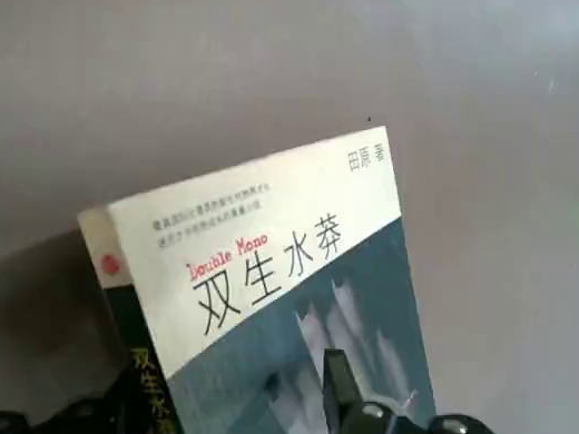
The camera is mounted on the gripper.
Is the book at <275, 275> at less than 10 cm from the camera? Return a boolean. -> false
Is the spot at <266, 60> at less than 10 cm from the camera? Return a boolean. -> false
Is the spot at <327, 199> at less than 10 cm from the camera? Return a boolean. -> false
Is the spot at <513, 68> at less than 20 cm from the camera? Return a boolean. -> false
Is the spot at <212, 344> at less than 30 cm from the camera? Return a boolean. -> true
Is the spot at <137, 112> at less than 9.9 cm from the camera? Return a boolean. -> false
